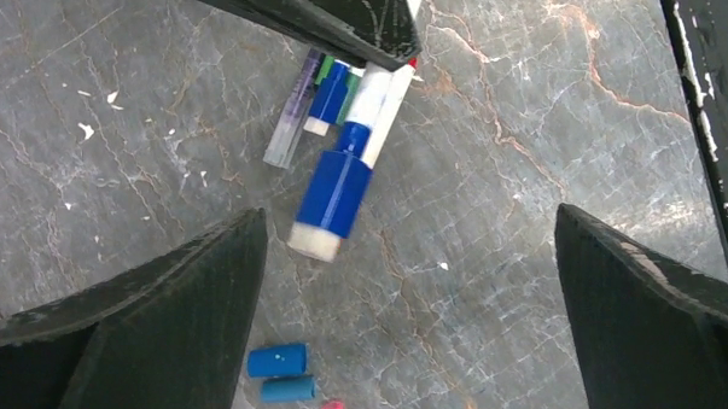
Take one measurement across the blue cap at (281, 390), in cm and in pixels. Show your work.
Physical size ≈ 3.1 cm
Endpoints: (261, 392), (314, 387)
Apparent size = √((314 − 261)² + (392 − 387)²) = 53 px
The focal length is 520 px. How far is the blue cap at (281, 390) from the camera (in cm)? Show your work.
Distance from the camera = focal length × physical size ÷ apparent size = 520 × 3.1 ÷ 53 = 30.4 cm
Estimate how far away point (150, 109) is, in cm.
31.0
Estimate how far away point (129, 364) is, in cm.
7.7
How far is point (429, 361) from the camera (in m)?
0.30
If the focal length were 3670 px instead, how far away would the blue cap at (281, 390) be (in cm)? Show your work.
Distance from the camera = focal length × physical size ÷ apparent size = 3670 × 3.1 ÷ 53 = 214.7 cm
